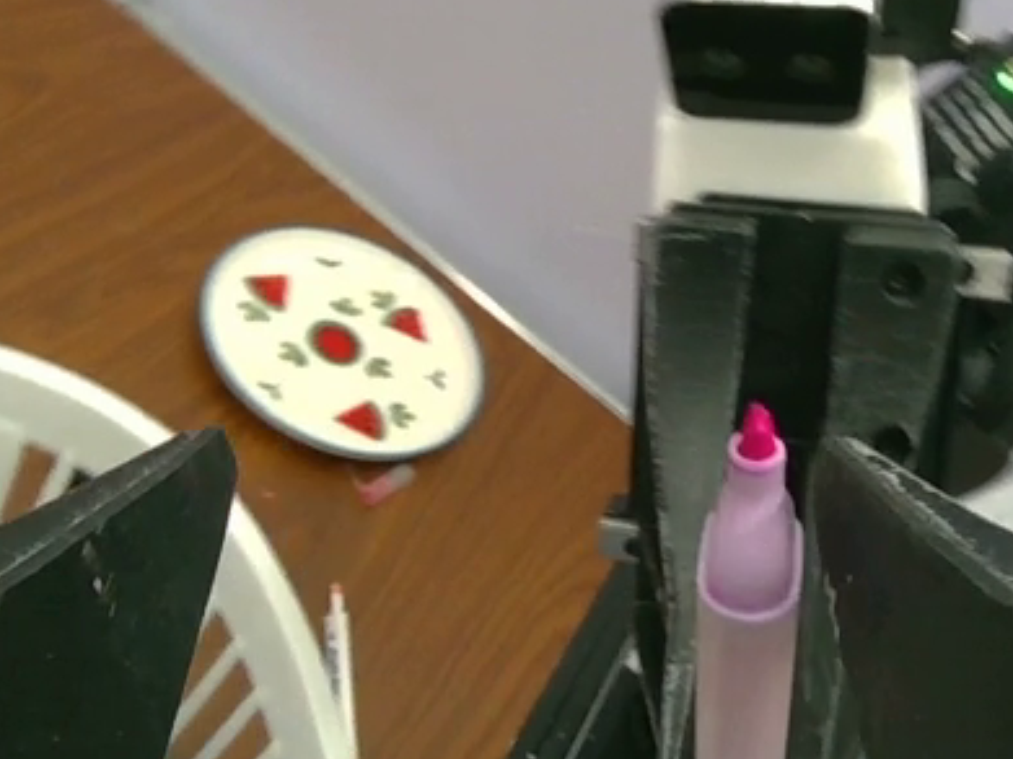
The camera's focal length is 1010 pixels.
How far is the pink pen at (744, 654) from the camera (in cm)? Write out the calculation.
Real size ≈ 1.4 cm
Opposite edges: (699, 654), (794, 656)
Apparent size = √((794 - 699)² + (656 - 654)²) = 95 px
Distance = focal length · real size / apparent size = 1010 · 1.4 / 95 = 14.9 cm
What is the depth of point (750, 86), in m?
0.212
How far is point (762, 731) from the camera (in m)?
0.156
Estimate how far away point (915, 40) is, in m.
0.201
